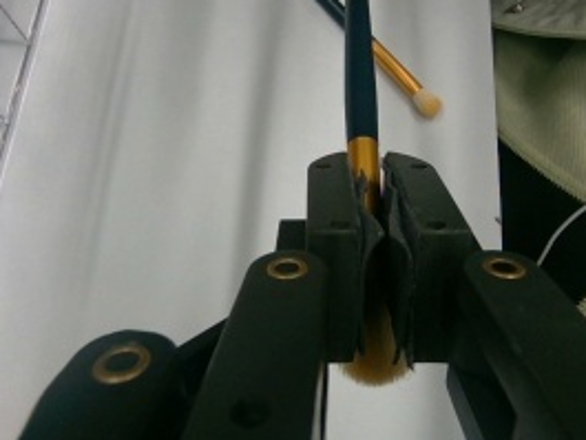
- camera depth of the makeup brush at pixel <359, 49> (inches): 4.7
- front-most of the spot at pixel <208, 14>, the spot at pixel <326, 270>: spot at pixel <326, 270>
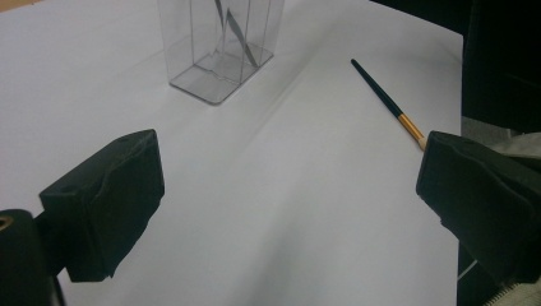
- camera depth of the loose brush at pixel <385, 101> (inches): 12.1
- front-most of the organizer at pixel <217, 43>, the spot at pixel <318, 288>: spot at pixel <318, 288>
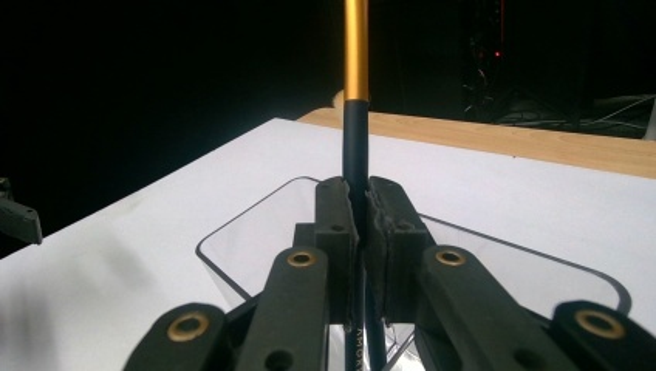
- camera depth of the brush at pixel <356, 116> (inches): 3.7
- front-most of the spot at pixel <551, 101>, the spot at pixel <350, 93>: spot at pixel <350, 93>
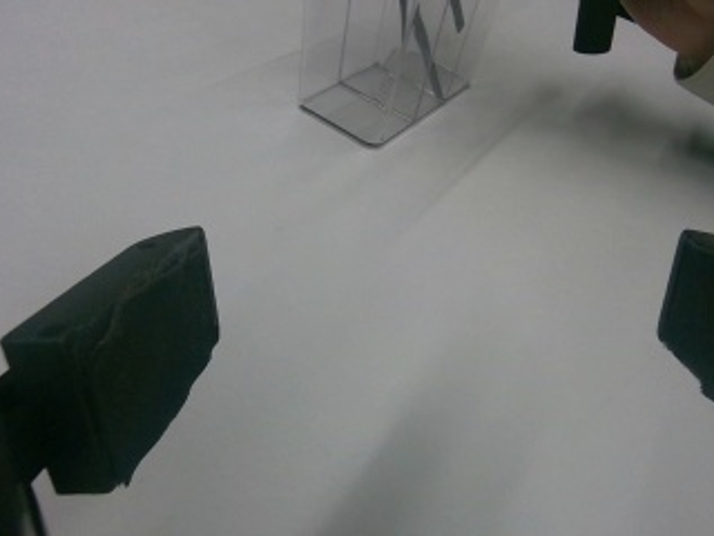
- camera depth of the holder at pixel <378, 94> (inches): 10.3
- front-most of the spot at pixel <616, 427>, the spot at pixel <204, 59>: spot at pixel <616, 427>
